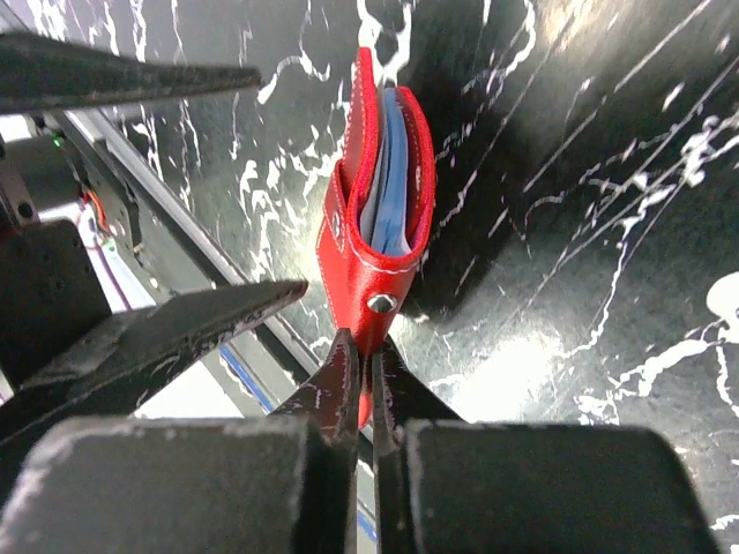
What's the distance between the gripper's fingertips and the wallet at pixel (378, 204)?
58 millimeters

